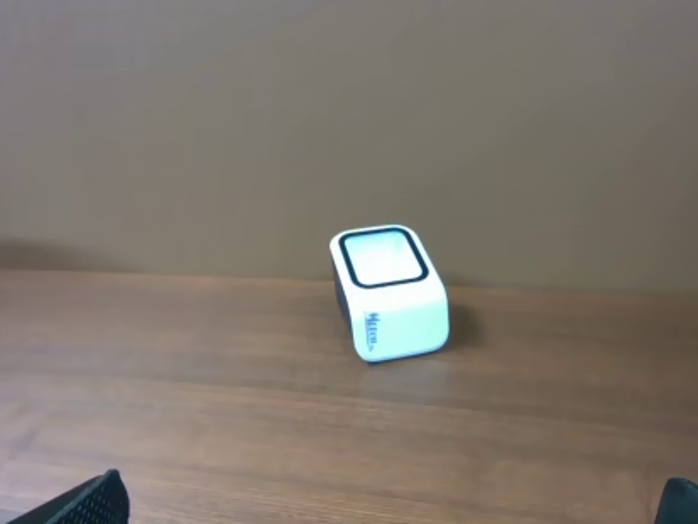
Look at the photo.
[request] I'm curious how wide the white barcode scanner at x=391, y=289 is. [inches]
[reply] 3.6
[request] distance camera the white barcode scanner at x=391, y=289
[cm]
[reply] 48.6
